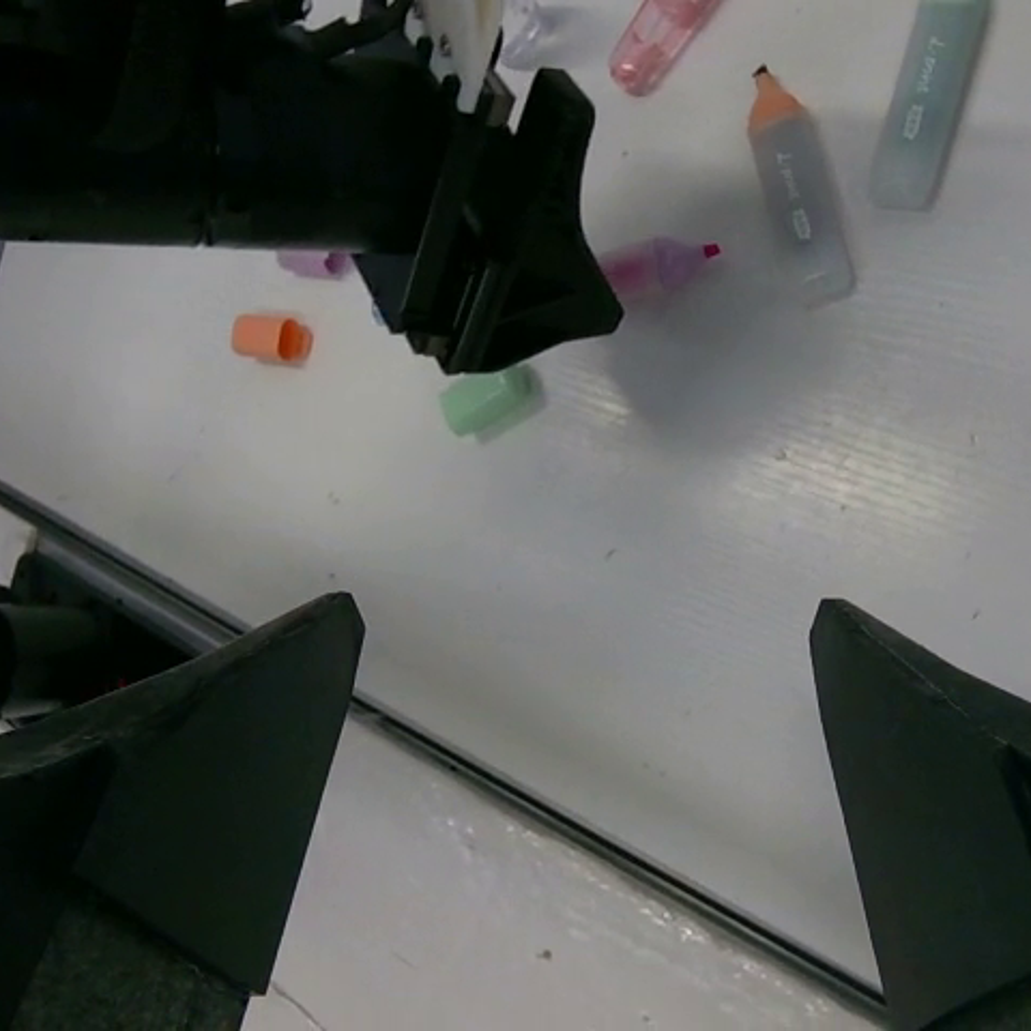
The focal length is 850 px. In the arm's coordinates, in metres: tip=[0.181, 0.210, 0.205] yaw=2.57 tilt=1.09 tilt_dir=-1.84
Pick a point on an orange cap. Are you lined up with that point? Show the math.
Orange cap: at (267, 338)
Spot straight below the gripper: (846, 623)
Error right in the image ~ -0.295 m
Error up in the image ~ 0.149 m
Image right, in the arm's axes = (cos(yaw), sin(yaw)) = (cos(2.57), sin(2.57)) = (-0.841, 0.541)
Image up, in the arm's axes = (-sin(yaw), cos(yaw)) = (-0.541, -0.841)
Move = error right * image right + error up * image up = -0.295 * (-0.841, 0.541) + 0.149 * (-0.541, -0.841) = (0.167, -0.285) m
New position = tip + move = (0.181, 0.210) + (0.167, -0.285) = (0.348, -0.075) m
Distance to move = sqrt(0.167**2 + (-0.285)**2) = 0.330 m
Lined up (within 0.02 m)? 0.330 >= 0.02, so no
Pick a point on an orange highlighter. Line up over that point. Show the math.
Orange highlighter: at (793, 170)
Spot straight below the gripper: (846, 623)
Error right in the image ~ -0.011 m
Error up in the image ~ 0.175 m
Image right, in the arm's axes = (cos(yaw), sin(yaw)) = (cos(2.57), sin(2.57)) = (-0.841, 0.541)
Image up, in the arm's axes = (-sin(yaw), cos(yaw)) = (-0.541, -0.841)
Move = error right * image right + error up * image up = -0.011 * (-0.841, 0.541) + 0.175 * (-0.541, -0.841) = (-0.085, -0.153) m
New position = tip + move = (0.181, 0.210) + (-0.085, -0.153) = (0.096, 0.057) m
Distance to move = sqrt((-0.085)**2 + (-0.153)**2) = 0.175 m
Lined up already (within 0.02 m)? 0.175 >= 0.02, so no
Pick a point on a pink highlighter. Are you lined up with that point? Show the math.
Pink highlighter: at (634, 69)
Spot straight below the gripper: (846, 623)
Error right in the image ~ -0.080 m
Error up in the image ~ 0.241 m
Image right, in the arm's axes = (cos(yaw), sin(yaw)) = (cos(2.57), sin(2.57)) = (-0.841, 0.541)
Image up, in the arm's axes = (-sin(yaw), cos(yaw)) = (-0.541, -0.841)
Move = error right * image right + error up * image up = -0.080 * (-0.841, 0.541) + 0.241 * (-0.541, -0.841) = (-0.063, -0.246) m
New position = tip + move = (0.181, 0.210) + (-0.063, -0.246) = (0.118, -0.036) m
Distance to move = sqrt((-0.063)**2 + (-0.246)**2) = 0.254 m
Lined up (within 0.02 m)? 0.254 >= 0.02, so no
